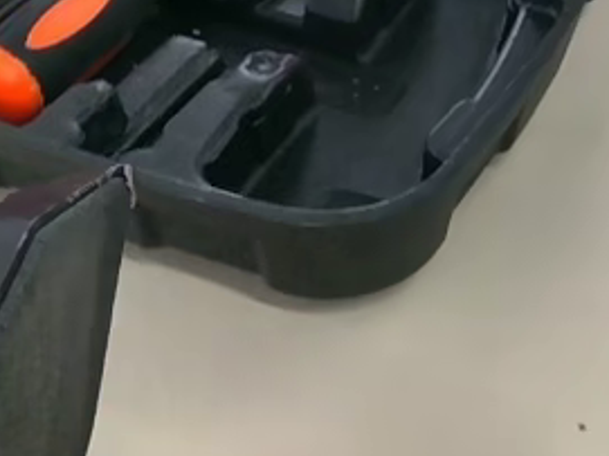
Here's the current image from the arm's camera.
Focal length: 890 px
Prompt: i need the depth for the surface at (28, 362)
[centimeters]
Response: The camera's distance to the surface at (28, 362) comes out to 7.4cm.

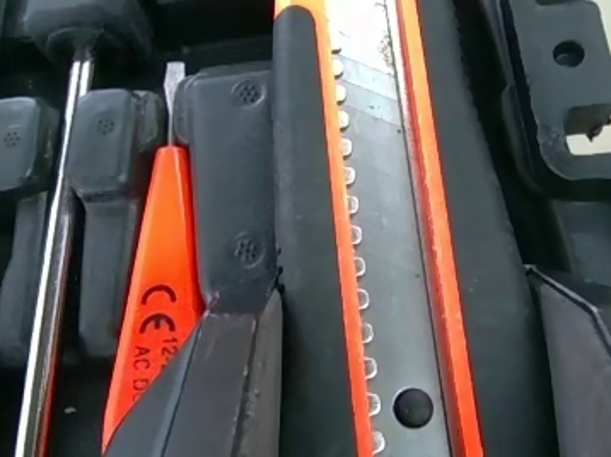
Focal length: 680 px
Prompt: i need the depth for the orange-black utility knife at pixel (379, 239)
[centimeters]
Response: The camera's distance to the orange-black utility knife at pixel (379, 239) comes out to 9.5cm.

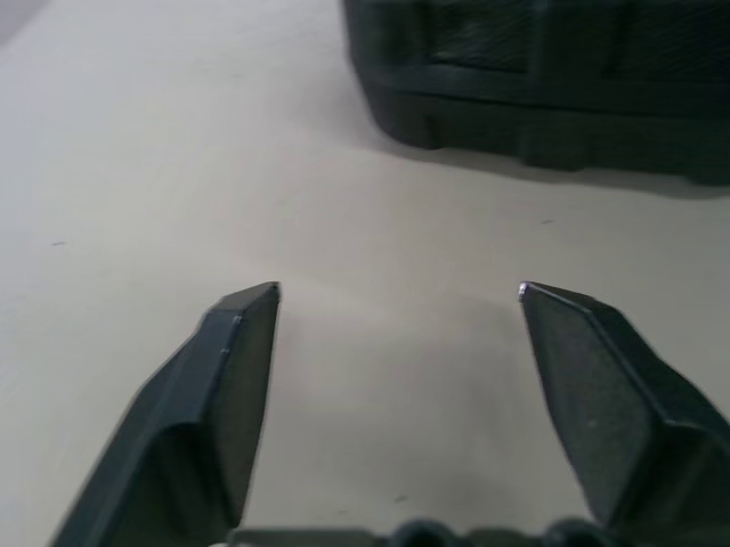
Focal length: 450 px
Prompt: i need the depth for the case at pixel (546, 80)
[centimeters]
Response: The camera's distance to the case at pixel (546, 80) comes out to 11.4cm.

